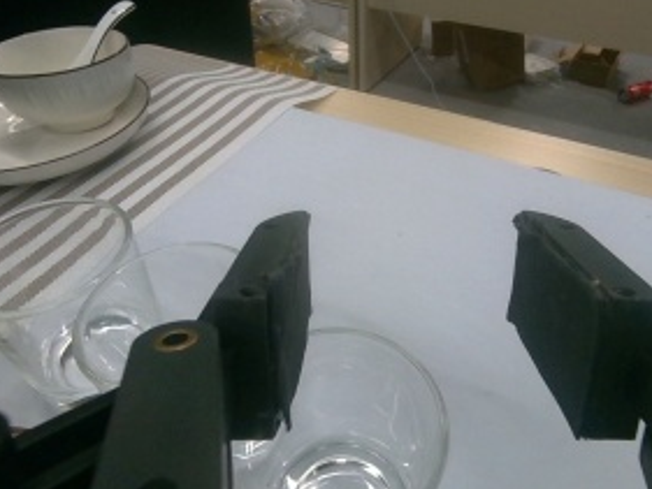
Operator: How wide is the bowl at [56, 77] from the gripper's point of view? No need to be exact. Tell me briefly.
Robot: Close to 102 millimetres.
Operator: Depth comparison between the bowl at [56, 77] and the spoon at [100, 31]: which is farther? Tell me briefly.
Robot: Farther: the spoon
